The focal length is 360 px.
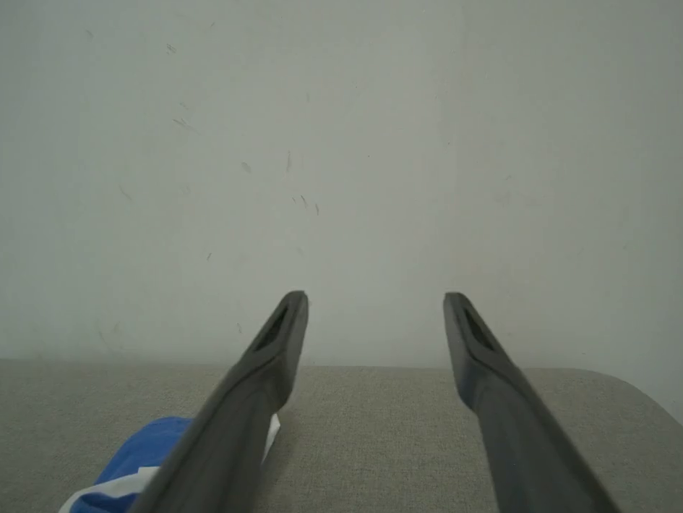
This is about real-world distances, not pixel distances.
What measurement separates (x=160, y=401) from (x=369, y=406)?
23.3 centimetres

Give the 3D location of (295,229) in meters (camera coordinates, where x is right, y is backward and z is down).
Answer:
(-0.066, -0.533, -0.040)

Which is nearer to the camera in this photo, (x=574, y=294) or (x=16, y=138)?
(x=574, y=294)

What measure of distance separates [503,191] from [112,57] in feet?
1.834

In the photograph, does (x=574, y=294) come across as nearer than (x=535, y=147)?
No

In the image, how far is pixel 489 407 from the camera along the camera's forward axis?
0.069 metres

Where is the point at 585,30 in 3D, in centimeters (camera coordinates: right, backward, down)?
(29.3, -39.0, -27.3)

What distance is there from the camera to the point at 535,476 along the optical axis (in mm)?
53

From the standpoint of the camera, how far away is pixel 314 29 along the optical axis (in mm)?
442

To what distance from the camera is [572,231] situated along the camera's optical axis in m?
0.463

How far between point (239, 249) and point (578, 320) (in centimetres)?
52.7

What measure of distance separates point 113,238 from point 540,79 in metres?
0.660

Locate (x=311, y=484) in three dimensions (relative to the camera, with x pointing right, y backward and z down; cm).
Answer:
(-2.4, -28.4, 18.1)

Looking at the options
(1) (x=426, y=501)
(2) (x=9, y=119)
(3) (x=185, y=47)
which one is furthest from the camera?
(2) (x=9, y=119)

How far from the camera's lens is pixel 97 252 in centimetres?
60.7

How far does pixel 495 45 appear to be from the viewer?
0.412m

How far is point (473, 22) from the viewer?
0.409 meters

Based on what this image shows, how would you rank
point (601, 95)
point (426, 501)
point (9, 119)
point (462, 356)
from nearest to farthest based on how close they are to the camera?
point (462, 356) → point (426, 501) → point (601, 95) → point (9, 119)

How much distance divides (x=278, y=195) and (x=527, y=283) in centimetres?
38.5

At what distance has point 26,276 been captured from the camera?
0.651 m

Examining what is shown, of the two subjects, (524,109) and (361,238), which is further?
(361,238)

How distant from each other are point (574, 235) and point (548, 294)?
94 mm

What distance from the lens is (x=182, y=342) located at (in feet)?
2.110
